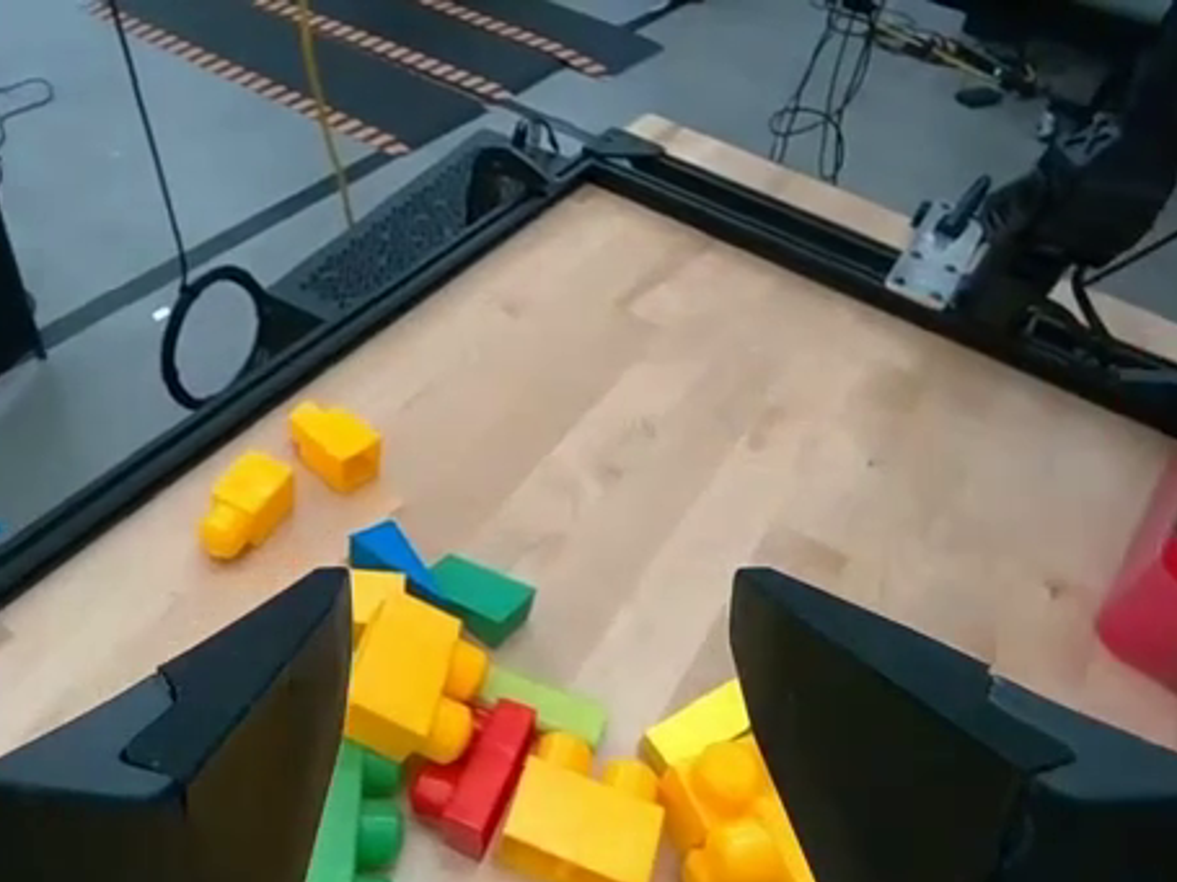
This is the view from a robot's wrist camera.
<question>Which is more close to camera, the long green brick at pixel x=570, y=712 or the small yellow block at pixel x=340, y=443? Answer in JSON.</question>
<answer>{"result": "long green brick"}</answer>
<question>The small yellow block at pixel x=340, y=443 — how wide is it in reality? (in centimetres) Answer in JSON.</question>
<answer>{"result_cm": 4.2}</answer>
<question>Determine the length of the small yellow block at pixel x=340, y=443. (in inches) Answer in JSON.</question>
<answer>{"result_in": 2.5}</answer>
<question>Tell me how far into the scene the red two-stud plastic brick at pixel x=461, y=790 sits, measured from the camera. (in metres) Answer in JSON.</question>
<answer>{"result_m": 0.361}</answer>
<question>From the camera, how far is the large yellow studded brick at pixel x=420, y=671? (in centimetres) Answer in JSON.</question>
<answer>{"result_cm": 36.7}</answer>
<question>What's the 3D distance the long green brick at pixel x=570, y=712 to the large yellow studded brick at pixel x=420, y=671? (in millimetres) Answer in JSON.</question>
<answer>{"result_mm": 87}</answer>
